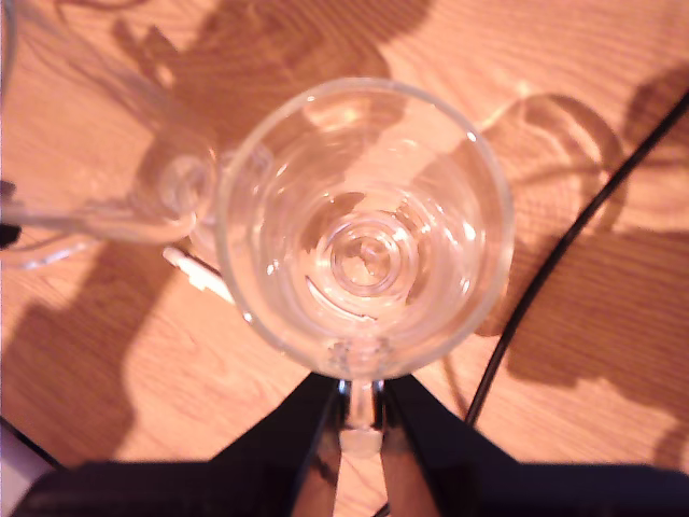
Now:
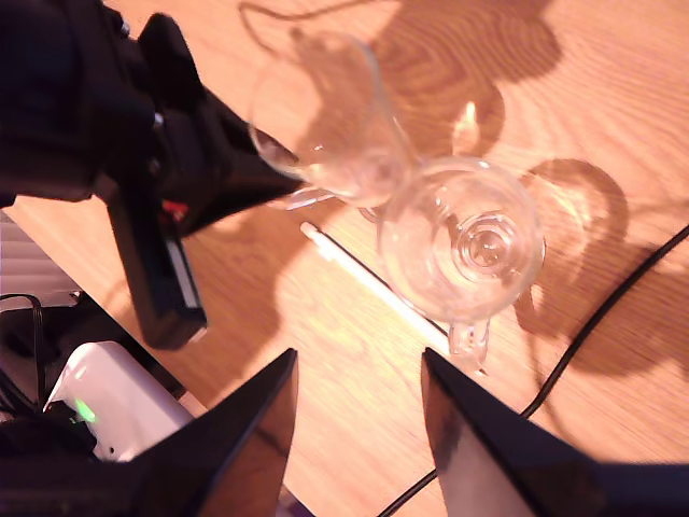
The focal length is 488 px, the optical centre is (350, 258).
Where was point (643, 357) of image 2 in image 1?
[582, 353]
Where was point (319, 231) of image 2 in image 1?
[186, 254]
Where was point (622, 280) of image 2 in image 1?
[542, 262]
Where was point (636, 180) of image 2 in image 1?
[539, 135]
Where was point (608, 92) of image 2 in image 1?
[489, 33]
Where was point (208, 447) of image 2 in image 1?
on the gripper
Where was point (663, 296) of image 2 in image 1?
[593, 274]
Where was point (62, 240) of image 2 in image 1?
out of view
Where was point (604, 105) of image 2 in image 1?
[487, 49]
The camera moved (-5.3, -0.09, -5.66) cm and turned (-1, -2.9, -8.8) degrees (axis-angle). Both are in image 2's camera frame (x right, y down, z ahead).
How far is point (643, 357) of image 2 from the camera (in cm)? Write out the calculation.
In image 1: (582, 353)
Lens distortion: small
Corrected for the turn = (582, 353) rotated by (1, 2.9, 8.8) degrees = (595, 383)
Disparity in x = 595 − 643 = -48 px
Pixels from centre = 595 − 350 = 245 px
Depth = (focal length × move right − pixels from centre × move ahead) / disparity = (488 × (-5.3) − 245 × (-5.66)) / (-48) = (-2586.4 − (-1386.7)) / (-48) = -1199.7 / (-48) = 25.0 cm
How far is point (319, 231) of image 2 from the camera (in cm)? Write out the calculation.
In image 1: (186, 254)
Lens distortion: small
Corrected for the turn = (186, 254) rotated by (1, 2.9, 8.8) degrees = (216, 223)
Disparity in x = 216 − 319 = -103 px
Pixels from centre = 216 − 350 = -134 px
Depth = (focal length × move right − pixels from centre × move ahead) / disparity = (488 × (-5.3) − (-134) × (-5.66)) / (-103) = (-2586.4 − 758.44) / (-103) = -3344.84 / (-103) = 32.5 cm
